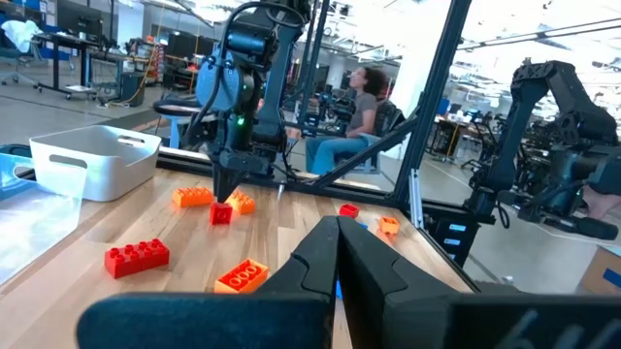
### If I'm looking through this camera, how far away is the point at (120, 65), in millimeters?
Somewhere near 4222 millimeters.

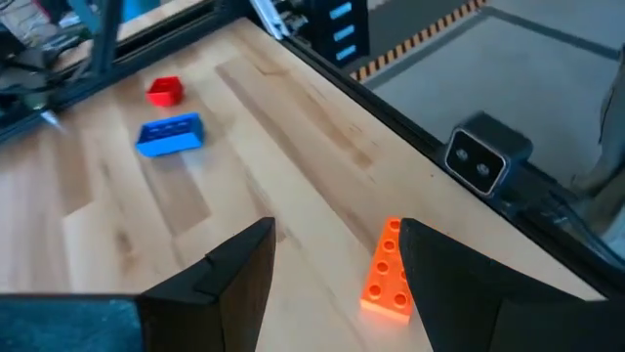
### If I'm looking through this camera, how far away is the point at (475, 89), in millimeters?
Somewhere near 1409 millimeters.

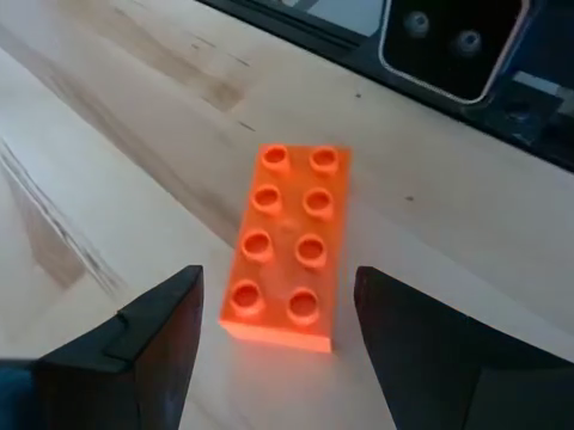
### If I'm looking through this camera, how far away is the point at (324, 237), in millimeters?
Somewhere near 116 millimeters.

